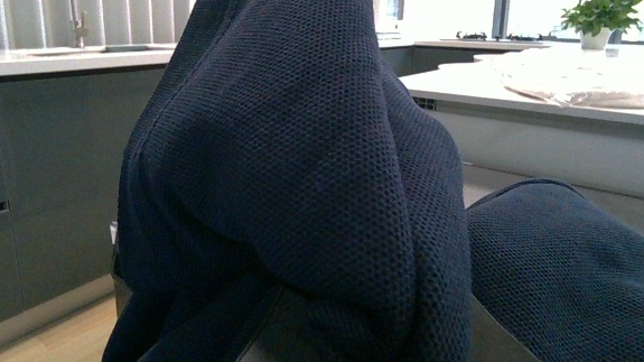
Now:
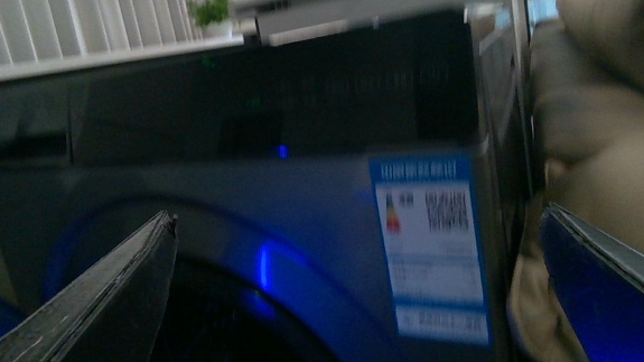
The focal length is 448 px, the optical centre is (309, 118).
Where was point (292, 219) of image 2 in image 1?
out of view
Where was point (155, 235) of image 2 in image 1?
on the gripper
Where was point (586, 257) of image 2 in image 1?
on the gripper
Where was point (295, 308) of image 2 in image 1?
out of view
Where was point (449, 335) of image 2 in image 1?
out of view
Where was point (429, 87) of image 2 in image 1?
out of view
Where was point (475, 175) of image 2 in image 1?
out of view
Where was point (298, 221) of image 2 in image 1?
out of view
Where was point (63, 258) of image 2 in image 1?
out of view
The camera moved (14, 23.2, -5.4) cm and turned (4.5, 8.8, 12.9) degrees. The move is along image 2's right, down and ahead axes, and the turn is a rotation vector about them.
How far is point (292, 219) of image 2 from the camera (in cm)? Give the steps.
Same point in image 1: out of view, so can't triangulate
Depth ≈ 33.7 cm
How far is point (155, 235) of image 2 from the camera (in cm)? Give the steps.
Same point in image 1: it moves with the camera, so can't triangulate
Depth ≈ 8.9 cm
